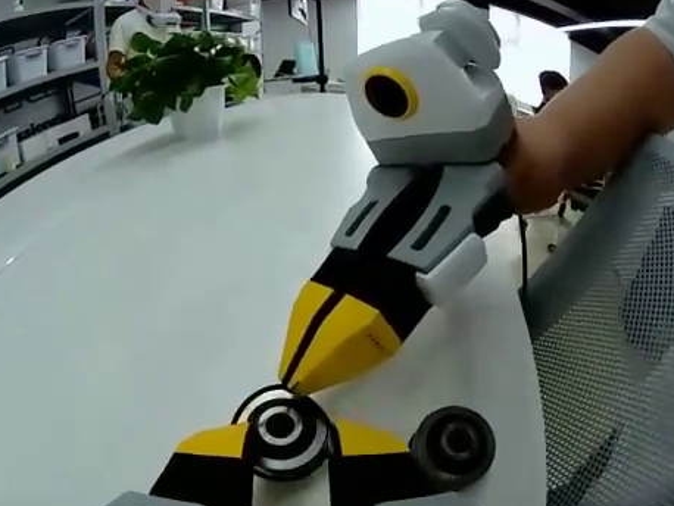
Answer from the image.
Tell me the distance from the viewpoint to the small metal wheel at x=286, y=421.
around 5 inches
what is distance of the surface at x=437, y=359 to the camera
around 7 inches
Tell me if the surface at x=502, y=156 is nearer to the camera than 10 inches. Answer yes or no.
yes
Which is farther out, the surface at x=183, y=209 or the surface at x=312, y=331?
the surface at x=183, y=209
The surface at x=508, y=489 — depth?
around 4 inches
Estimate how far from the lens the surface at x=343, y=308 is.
around 5 inches
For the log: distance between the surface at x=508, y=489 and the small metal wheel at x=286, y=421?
around 5 inches
